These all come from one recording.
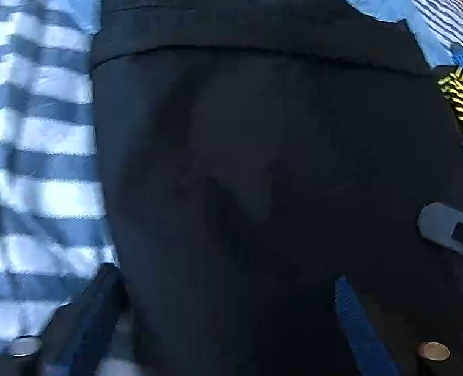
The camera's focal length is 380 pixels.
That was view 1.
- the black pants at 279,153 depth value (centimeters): 15.0
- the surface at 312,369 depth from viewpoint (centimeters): 12.3
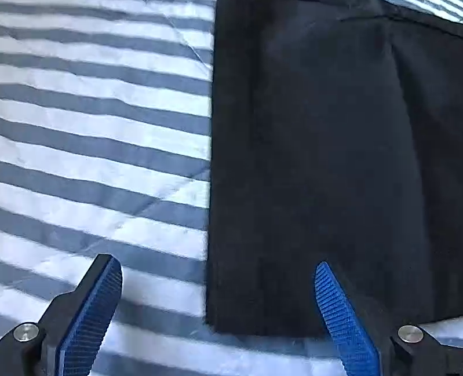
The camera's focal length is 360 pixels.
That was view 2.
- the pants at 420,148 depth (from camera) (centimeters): 17.6
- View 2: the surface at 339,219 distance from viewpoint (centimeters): 15.7
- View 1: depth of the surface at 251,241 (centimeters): 13.2
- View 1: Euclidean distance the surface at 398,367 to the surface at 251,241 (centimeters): 7.1
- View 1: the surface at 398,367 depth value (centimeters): 7.2
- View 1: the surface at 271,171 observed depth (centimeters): 14.6
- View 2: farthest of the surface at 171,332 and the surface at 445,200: surface at 445,200
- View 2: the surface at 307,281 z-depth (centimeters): 14.5
